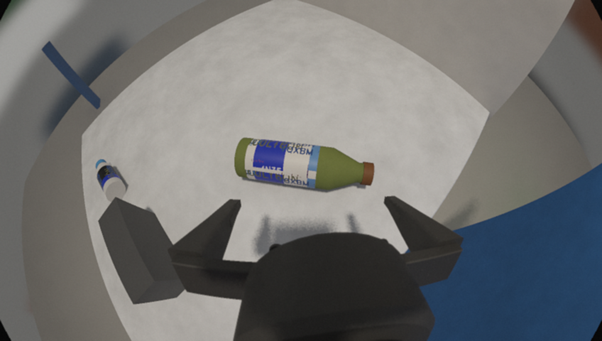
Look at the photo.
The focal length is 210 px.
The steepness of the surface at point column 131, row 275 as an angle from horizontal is 0°.
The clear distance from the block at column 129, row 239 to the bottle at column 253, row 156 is 0.149 meters.
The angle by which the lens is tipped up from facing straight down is 24°.
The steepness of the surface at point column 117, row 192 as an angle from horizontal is 90°.
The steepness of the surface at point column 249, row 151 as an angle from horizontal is 7°.
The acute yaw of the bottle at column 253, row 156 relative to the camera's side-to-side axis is 10°.
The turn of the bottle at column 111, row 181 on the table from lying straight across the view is 32°.
